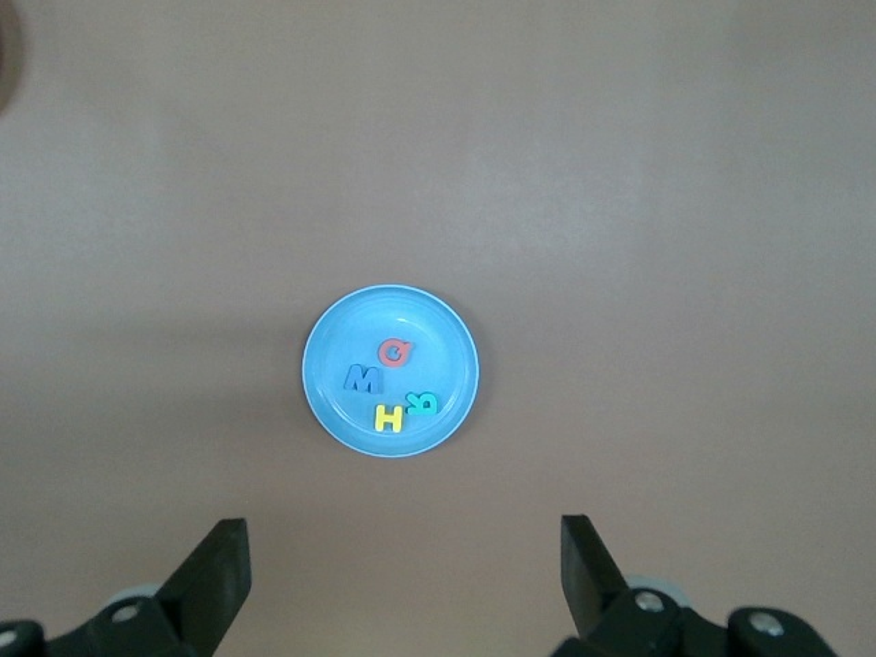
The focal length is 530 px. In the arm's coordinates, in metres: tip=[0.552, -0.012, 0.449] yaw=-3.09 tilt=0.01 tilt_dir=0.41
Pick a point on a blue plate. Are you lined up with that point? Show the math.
Blue plate: at (445, 342)
Spot straight below the gripper: (433, 336)
Gap right in the picture ≈ 0.014 m
Gap up in the picture ≈ -0.008 m
Picture right, in the arm's axes = (cos(yaw), sin(yaw)) = (cos(-3.09), sin(-3.09)) = (-0.999, -0.052)
Picture up, in the arm's axes = (-sin(yaw), cos(yaw)) = (0.052, -0.999)
Move = gap right × picture right + gap up × picture up = 0.014 × (-0.999, -0.052) + (-0.008) × (0.052, -0.999) = (-0.014, 0.007) m
Goal = tip + move = (0.552, -0.012) + (-0.014, 0.007) = (0.538, -0.005) m
Length of the move = √((-0.014)² + 0.007²) = 0.016 m
Lined up (within 0.02 m)? 0.016 < 0.02, so yes
